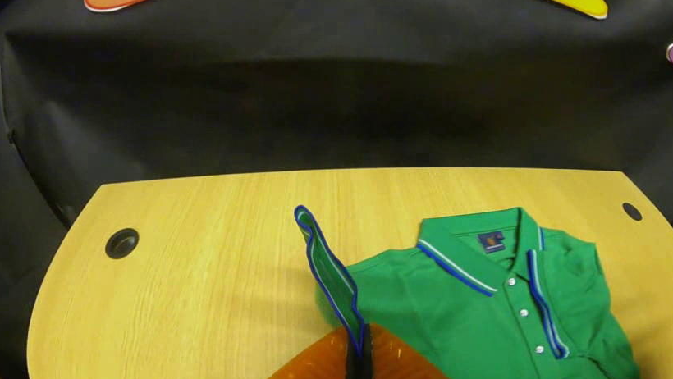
measured depth of the small dark label at [492, 240]: 21 cm
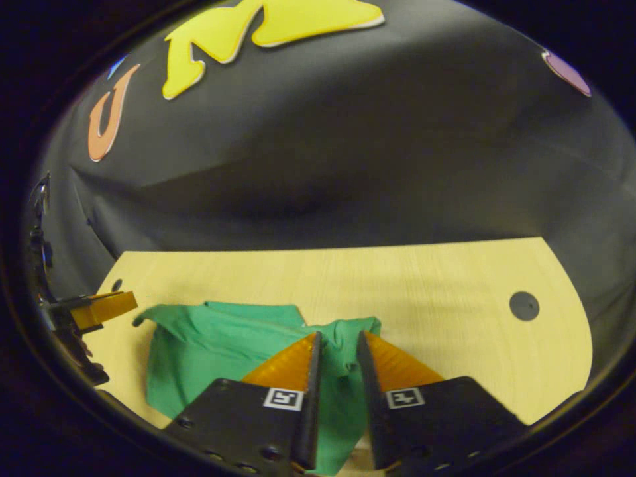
measured depth of the table at [442, 299]: 22 cm
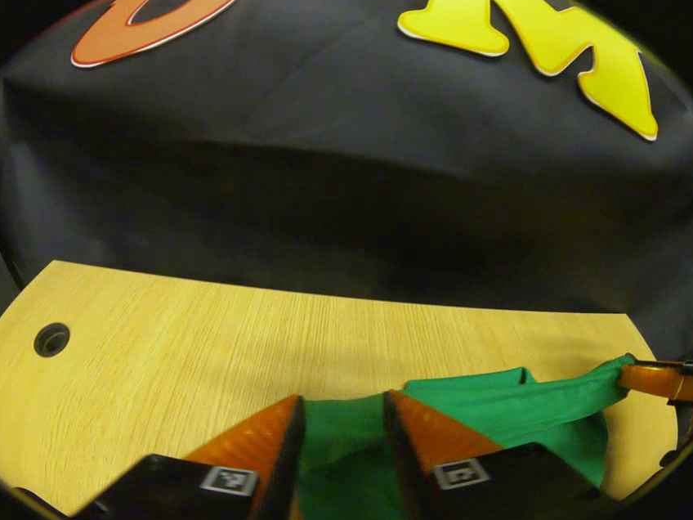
measured depth of the surface at [459, 433]: 7 cm
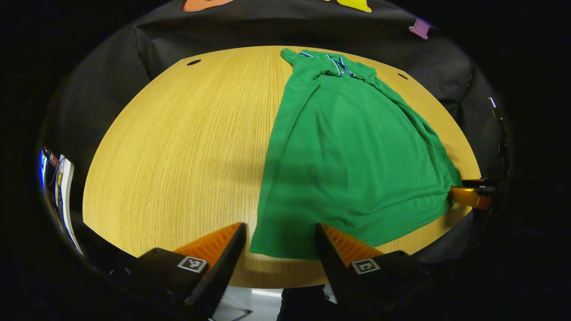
measured depth of the surface at [372, 252]: 7 cm
